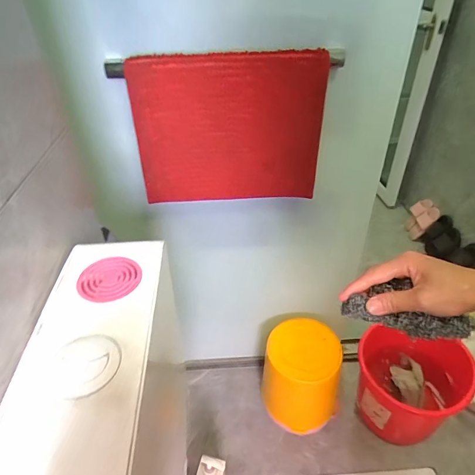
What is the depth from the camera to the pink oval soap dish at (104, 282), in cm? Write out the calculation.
Edge pixels: (76, 290), (141, 269)
True size across the view: about 7.4 cm
Size in pixels = sqrt((141 - 76)^2 + (290 - 269)^2) = 68 px
Focal length: about 360 px
Distance = focal length * true size / size in pixels = 360 * 7.4 / 68 = 39.2 cm
